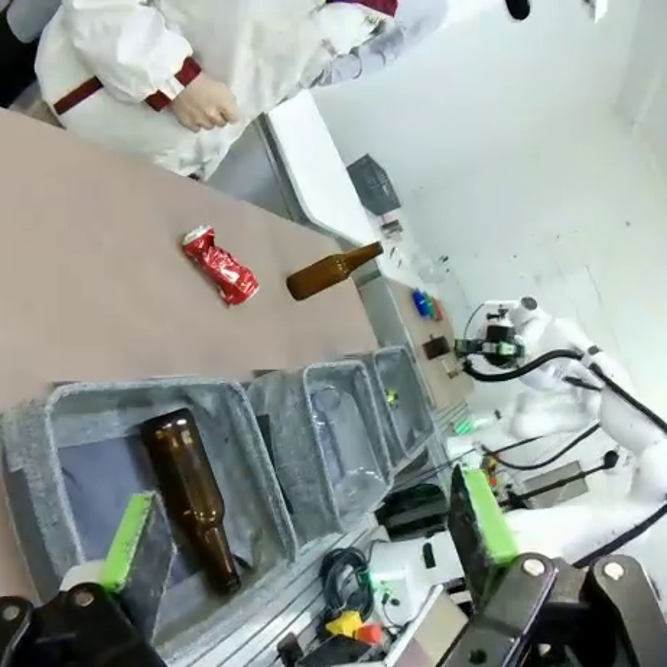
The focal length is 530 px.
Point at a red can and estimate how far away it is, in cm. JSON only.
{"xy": [221, 266], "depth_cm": 73.4}
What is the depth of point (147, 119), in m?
0.764
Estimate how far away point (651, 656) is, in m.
0.062
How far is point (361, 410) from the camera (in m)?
0.892
